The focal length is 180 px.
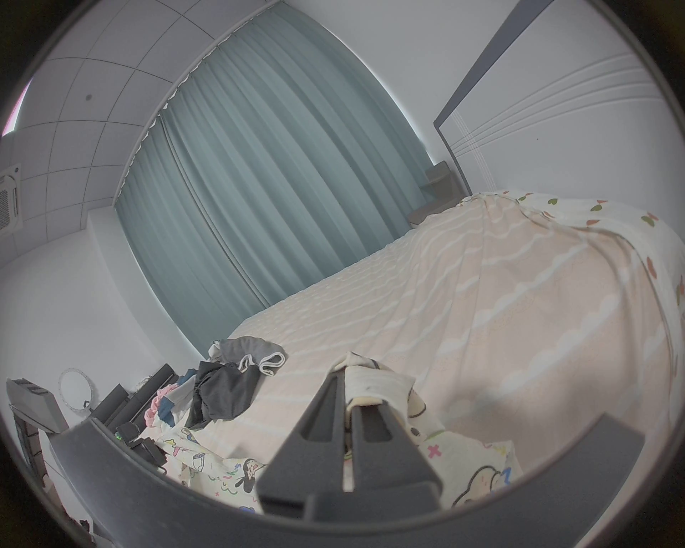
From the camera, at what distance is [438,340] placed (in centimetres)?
23.1

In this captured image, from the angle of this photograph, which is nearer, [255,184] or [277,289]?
[255,184]

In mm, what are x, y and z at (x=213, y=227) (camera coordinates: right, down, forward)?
(-1120, -412, 1388)

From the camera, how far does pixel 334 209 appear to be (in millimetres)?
1264

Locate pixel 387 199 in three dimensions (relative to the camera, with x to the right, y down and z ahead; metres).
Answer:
(0.331, -0.530, 1.244)

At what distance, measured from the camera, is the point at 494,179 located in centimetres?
52.4

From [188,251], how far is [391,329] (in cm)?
204.2

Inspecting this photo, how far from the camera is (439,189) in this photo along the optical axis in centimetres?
104.8

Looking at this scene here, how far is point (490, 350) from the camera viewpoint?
140 mm

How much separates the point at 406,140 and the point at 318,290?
116.5 cm

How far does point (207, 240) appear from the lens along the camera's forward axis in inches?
56.97

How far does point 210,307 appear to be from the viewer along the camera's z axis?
1.738 meters

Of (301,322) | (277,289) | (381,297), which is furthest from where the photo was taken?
(277,289)

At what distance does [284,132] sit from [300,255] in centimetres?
93.3

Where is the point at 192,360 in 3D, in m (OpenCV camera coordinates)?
(-2.000, 1.156, 1.902)

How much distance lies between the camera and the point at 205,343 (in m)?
1.965

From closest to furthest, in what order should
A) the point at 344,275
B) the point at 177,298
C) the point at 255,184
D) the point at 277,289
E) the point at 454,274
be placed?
the point at 454,274, the point at 344,275, the point at 255,184, the point at 277,289, the point at 177,298

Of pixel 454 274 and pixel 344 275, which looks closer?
pixel 454 274

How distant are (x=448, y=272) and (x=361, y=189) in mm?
1071

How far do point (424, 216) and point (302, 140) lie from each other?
38.62 inches

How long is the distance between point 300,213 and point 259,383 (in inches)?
44.38

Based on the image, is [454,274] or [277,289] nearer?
[454,274]

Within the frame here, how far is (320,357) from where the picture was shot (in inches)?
17.32
